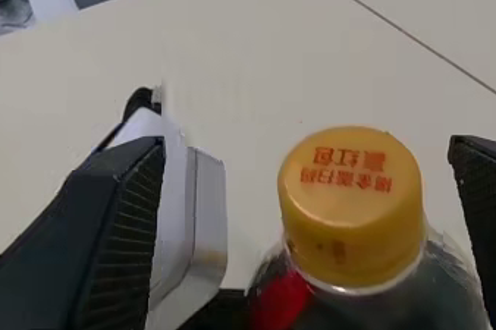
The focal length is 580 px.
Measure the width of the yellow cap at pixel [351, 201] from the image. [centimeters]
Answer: 2.6 cm
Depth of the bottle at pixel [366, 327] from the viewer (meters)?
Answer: 0.121 m
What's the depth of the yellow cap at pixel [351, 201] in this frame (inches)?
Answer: 4.1 in
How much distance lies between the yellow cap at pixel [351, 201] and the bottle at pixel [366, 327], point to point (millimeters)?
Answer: 34 mm
